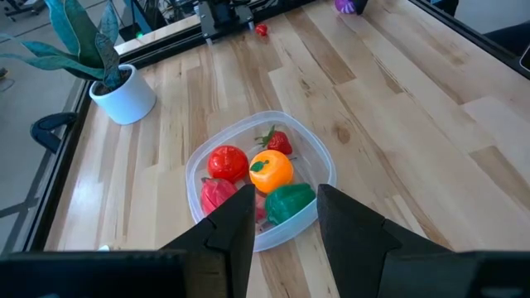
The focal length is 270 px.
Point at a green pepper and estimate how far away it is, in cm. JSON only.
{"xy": [289, 201], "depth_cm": 28.2}
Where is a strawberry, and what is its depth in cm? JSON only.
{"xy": [278, 141], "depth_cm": 35.0}
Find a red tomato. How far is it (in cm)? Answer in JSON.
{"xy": [228, 161], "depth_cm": 33.7}
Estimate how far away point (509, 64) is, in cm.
36.9
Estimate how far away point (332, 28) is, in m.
0.544
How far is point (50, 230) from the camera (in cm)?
41.3
